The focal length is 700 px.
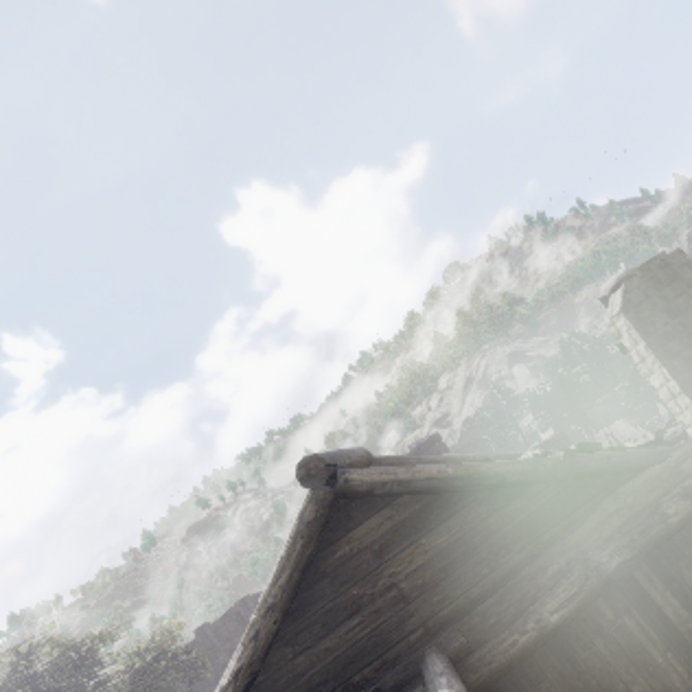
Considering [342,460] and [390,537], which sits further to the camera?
[342,460]

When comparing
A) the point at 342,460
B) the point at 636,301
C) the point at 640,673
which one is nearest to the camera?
the point at 640,673

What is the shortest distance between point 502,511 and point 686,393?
205 inches

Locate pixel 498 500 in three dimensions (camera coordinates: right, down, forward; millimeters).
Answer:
(2080, 2089, 9105)

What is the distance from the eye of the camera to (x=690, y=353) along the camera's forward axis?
1226 centimetres

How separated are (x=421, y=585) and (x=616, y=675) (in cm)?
268

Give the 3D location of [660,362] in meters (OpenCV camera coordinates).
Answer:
(5.84, 0.33, 12.13)

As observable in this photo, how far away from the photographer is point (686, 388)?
11963 mm

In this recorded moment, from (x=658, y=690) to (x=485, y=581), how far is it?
2.51 m

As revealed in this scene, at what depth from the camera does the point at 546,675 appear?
332 inches

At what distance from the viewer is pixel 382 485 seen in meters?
9.11

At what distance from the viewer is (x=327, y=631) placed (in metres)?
9.01

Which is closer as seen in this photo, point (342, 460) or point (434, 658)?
point (434, 658)

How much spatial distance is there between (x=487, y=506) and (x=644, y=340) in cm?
535

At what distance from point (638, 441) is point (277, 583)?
5618 millimetres

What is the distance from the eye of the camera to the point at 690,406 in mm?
11927

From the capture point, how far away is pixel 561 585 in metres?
8.63

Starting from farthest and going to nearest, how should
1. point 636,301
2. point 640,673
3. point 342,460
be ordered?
point 636,301, point 342,460, point 640,673

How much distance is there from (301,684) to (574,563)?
12.4ft

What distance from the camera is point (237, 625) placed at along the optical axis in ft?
223

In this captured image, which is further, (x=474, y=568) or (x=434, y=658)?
(x=474, y=568)

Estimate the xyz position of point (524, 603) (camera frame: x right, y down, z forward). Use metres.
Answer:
(2.34, 3.35, 8.71)

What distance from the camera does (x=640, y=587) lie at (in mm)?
8468
